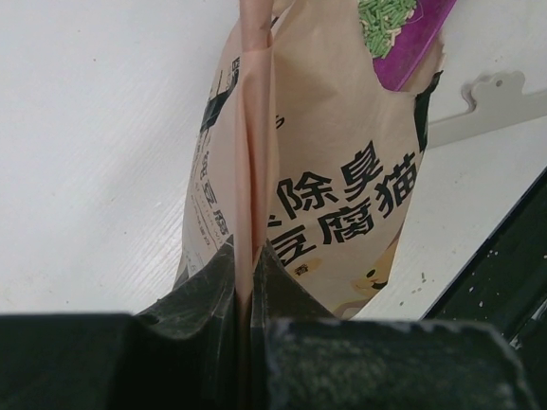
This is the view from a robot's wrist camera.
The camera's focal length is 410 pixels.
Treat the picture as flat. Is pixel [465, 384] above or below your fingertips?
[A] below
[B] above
[A]
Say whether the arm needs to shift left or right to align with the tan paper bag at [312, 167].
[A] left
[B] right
[B]
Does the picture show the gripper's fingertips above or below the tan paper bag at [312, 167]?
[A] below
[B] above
[A]
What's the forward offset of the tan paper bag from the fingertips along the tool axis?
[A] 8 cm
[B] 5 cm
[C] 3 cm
[C]
